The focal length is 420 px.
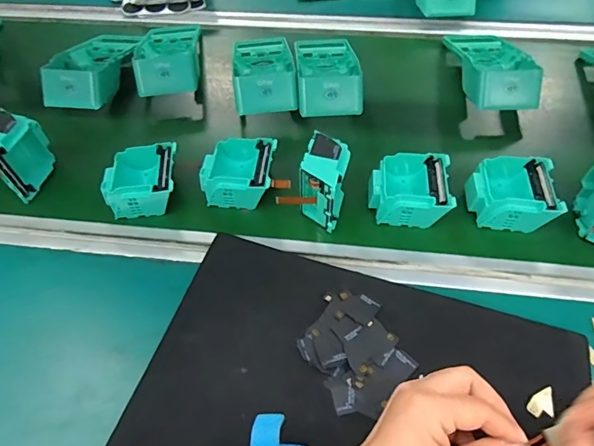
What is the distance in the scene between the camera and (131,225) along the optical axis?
456 millimetres

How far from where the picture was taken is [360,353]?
1.153ft

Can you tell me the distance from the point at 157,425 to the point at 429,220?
30.8cm

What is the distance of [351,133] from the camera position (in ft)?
1.739

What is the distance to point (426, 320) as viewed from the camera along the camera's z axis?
0.369m

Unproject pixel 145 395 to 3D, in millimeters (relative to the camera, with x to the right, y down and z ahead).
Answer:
(-121, 138, 339)

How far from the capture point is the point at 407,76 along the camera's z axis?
0.612 metres

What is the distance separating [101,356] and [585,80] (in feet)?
2.268

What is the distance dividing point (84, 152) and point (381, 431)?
1.559 feet

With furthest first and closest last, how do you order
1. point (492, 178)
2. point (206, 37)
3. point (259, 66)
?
1. point (206, 37)
2. point (259, 66)
3. point (492, 178)

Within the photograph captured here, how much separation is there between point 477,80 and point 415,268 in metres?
0.270

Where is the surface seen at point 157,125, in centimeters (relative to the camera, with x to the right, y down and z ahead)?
(-18.7, -13.1, 56.9)

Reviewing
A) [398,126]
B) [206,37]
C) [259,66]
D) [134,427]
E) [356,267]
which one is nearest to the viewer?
[134,427]

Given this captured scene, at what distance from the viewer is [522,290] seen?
398 millimetres

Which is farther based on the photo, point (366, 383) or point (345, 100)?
point (345, 100)

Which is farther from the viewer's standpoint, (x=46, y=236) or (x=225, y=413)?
(x=46, y=236)

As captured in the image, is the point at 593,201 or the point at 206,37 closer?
the point at 593,201

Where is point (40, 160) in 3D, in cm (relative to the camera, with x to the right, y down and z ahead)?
(-29.9, -7.3, 49.4)

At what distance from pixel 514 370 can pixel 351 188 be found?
9.25 inches

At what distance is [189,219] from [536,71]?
0.453 meters

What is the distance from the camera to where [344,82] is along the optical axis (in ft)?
1.684

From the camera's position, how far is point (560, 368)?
343 millimetres

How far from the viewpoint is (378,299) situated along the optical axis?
1.251ft
